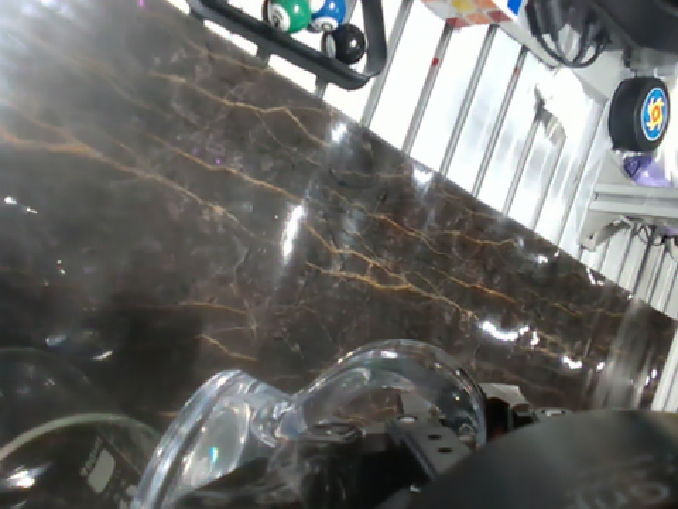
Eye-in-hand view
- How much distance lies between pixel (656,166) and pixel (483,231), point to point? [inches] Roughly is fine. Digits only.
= 10
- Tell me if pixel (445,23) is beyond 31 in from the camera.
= No.
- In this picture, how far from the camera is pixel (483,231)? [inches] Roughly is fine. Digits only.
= 21
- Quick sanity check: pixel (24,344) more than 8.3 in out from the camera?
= Yes.
